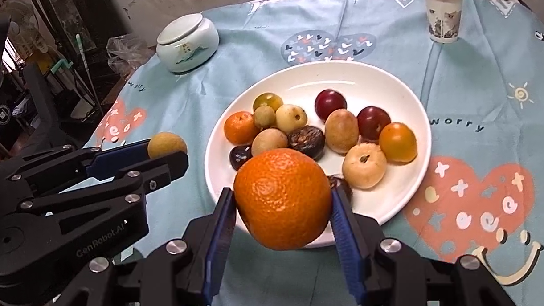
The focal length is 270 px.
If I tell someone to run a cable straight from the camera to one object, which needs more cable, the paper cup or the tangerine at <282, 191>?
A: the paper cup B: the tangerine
A: the paper cup
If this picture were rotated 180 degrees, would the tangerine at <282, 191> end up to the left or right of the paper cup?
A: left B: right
B: right
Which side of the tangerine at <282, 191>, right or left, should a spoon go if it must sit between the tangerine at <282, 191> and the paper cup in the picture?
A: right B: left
A: right
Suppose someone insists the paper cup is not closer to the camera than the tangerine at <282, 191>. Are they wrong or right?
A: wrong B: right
B: right
